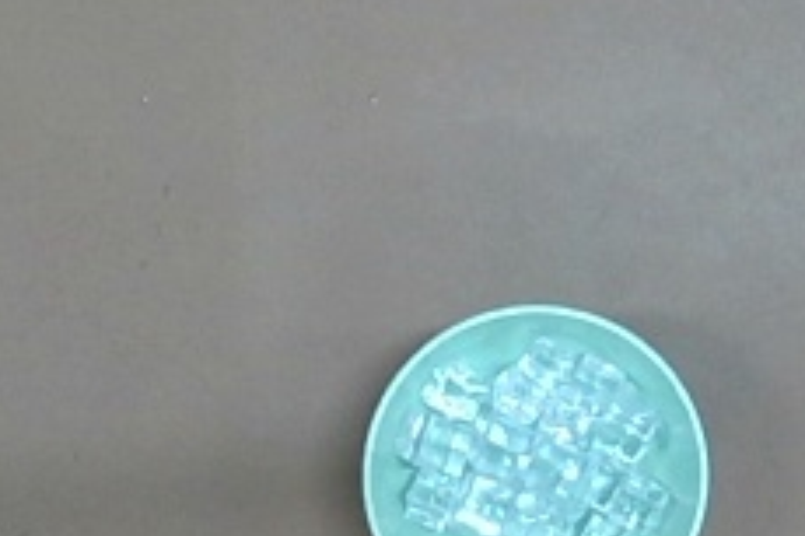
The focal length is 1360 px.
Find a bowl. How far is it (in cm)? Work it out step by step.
Location: (393, 485)
Opposite edges: (365, 476), (708, 476)
Size in the image = 708 - 365 = 343 px
Real size ≈ 13.5 cm
Depth = focal length · real size / size in the image = 1360 · 13.5 / 343 = 53.5 cm
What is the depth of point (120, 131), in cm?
56.1
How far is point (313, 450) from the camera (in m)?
0.58
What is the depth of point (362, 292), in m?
0.57
